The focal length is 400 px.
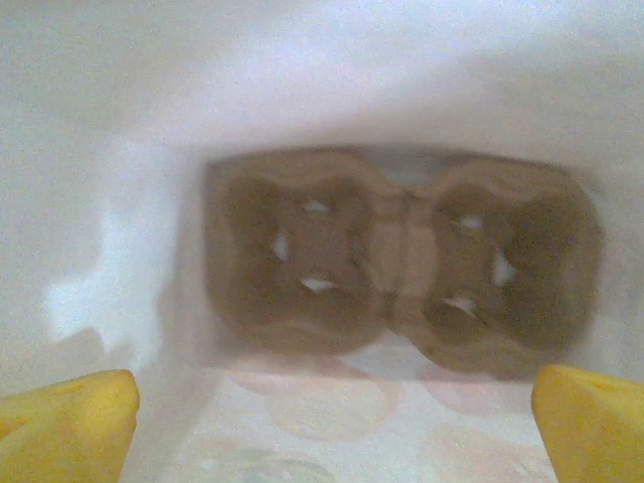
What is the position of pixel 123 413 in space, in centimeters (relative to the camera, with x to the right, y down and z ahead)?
(-4.6, 3.9, 8.9)

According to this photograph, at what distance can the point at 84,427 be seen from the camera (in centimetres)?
7.6

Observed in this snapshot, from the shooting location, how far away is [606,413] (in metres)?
0.070

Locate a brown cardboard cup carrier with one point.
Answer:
[403,262]

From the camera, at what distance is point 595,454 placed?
2.88 inches

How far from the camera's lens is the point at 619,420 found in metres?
0.067

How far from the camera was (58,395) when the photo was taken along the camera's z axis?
0.077m

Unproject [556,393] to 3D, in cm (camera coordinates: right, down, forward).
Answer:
(4.9, 3.3, 8.4)

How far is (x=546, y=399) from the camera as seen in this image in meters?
0.088

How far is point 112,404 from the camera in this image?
0.278 feet

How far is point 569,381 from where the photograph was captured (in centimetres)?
8.0
